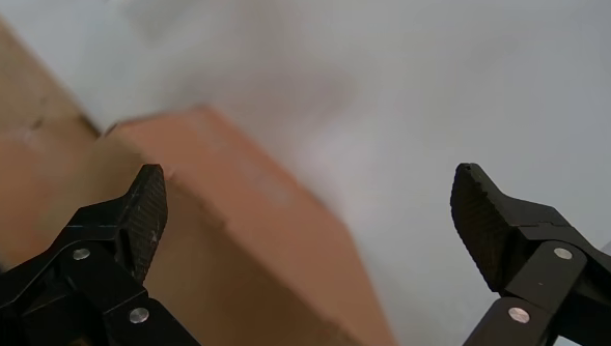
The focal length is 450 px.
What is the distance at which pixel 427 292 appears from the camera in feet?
1.562

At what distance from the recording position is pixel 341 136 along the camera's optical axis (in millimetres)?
420

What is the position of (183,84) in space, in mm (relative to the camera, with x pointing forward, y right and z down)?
(395, -110, -80)

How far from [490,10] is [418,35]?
0.067 m

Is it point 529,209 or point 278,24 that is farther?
point 278,24

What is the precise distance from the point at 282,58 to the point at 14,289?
0.332 meters

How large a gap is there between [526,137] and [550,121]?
0.026 metres

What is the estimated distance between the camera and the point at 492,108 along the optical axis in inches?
16.85

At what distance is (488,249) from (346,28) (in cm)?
30.1

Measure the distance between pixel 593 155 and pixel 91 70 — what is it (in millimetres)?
478

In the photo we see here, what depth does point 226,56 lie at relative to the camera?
393mm

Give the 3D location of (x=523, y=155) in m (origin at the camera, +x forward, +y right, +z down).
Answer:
(0.443, 0.206, -0.017)

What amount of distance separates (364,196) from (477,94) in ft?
0.458

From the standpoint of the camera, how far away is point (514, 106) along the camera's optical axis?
0.430m

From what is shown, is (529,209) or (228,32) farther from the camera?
(228,32)

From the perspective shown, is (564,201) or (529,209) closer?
(529,209)

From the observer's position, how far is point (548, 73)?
0.427m

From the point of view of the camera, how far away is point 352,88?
0.410 meters

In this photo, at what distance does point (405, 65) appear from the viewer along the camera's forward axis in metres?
0.410

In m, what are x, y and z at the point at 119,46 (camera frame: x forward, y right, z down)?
(0.382, -0.164, -0.112)

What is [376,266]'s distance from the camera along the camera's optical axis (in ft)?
1.506
